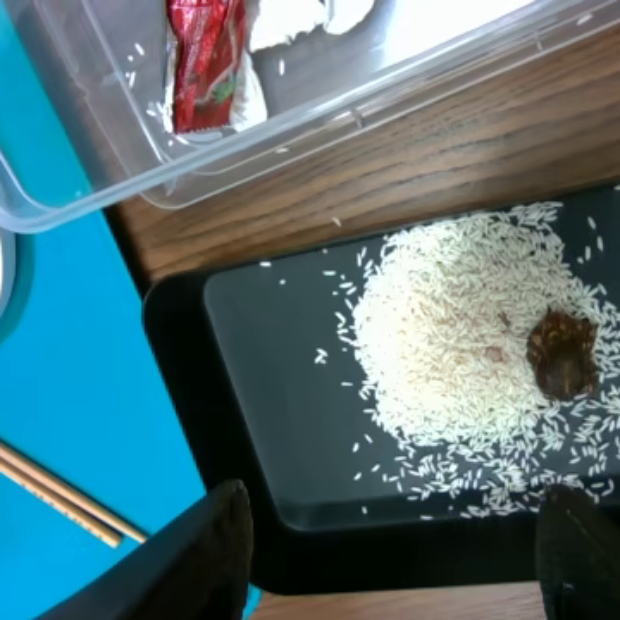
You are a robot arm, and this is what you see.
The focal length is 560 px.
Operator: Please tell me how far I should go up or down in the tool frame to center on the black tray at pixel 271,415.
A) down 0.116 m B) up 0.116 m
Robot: A
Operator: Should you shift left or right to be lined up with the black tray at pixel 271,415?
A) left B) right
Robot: A
